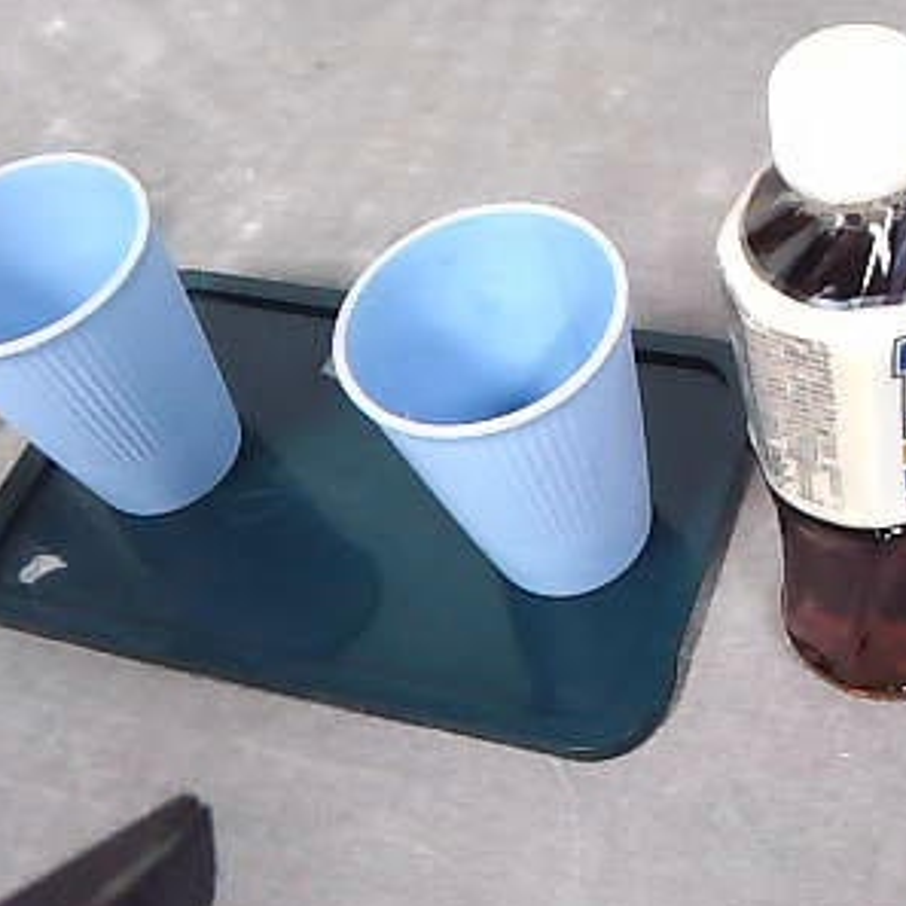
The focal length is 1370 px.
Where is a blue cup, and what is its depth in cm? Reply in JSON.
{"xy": [38, 288], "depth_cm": 46.6}
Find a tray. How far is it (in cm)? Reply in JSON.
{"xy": [315, 578], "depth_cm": 46.7}
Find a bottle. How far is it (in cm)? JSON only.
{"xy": [870, 242], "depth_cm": 27.1}
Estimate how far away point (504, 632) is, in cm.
44.2
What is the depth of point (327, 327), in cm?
53.0
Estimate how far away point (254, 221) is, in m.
0.573
